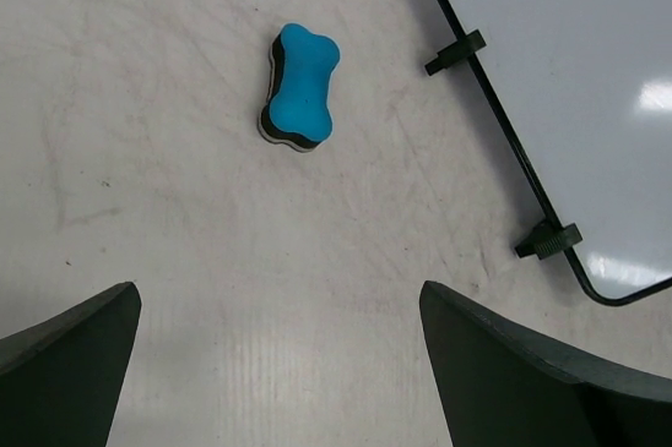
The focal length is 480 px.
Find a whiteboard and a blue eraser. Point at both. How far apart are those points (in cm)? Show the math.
Whiteboard: pixel (570, 12), depth ≈ 32.5 cm
Blue eraser: pixel (296, 119), depth ≈ 27.0 cm
Offset across the image ≈ 20.8 cm
Depth offset = 32.5 - 27.0 = 5.5 cm
Distance = √(offset across the image² + depth offset²) = √(20.8² + 5.5²) = 21.5 cm
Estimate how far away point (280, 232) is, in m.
0.28
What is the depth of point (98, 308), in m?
0.12
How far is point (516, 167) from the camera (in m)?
0.37
